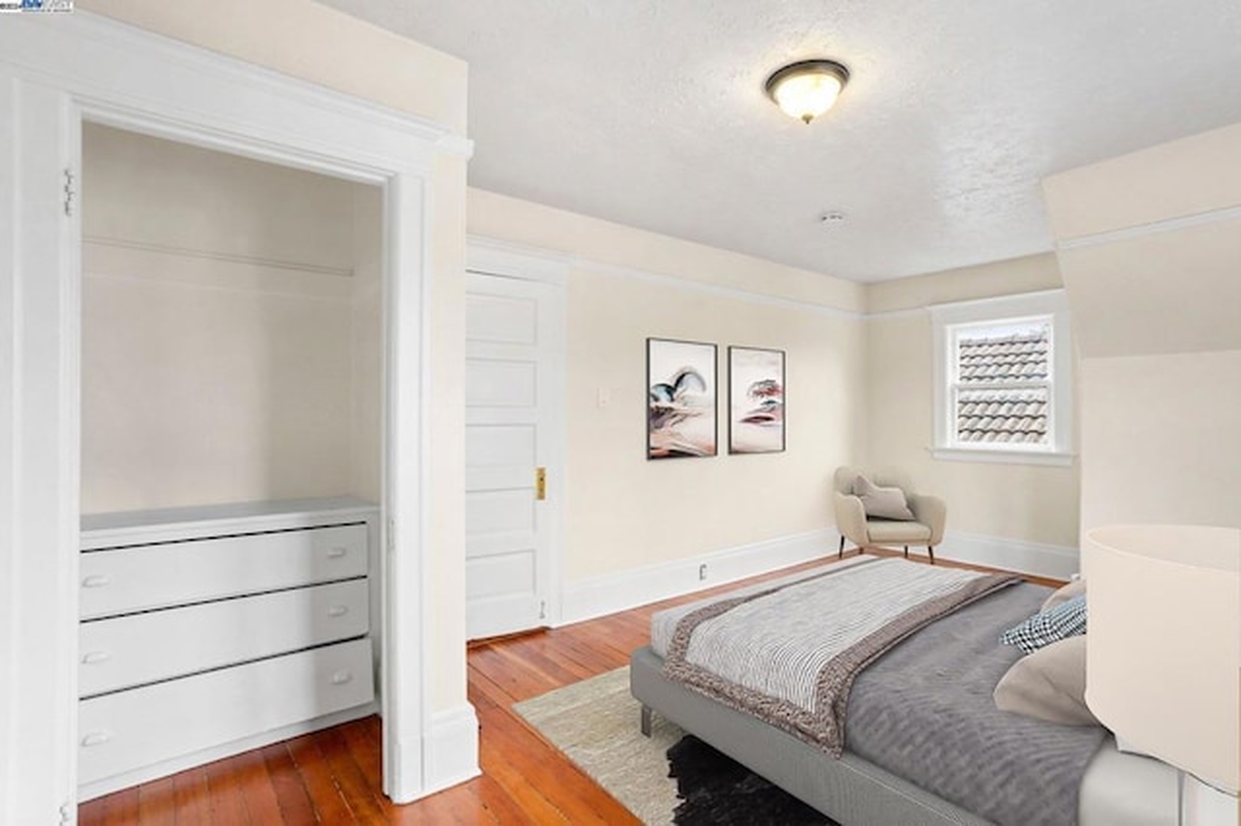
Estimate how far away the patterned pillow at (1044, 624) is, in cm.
206.2
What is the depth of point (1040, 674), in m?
1.645
